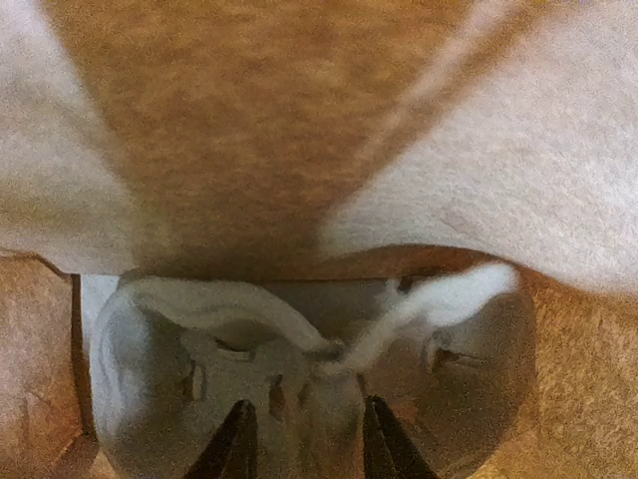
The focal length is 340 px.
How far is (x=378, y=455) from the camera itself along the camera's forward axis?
6.9 centimetres

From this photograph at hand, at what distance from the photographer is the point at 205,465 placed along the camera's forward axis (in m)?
0.060
